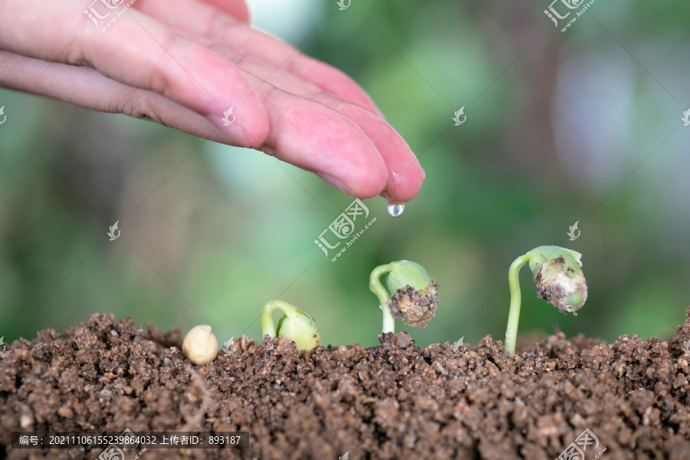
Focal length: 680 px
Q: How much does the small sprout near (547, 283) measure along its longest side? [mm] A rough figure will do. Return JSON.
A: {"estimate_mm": 30}
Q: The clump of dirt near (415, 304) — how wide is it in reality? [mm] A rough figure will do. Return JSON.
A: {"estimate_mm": 12}
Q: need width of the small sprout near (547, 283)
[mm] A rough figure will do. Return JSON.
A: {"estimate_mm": 20}
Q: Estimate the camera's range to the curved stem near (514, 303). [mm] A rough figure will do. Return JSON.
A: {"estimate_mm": 178}
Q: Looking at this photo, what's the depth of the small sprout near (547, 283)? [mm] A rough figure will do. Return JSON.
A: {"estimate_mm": 168}
